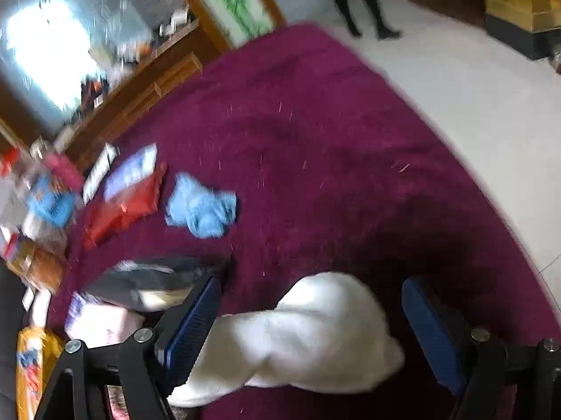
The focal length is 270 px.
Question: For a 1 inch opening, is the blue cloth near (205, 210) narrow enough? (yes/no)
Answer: no

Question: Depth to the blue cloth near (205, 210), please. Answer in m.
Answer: approx. 0.200 meters

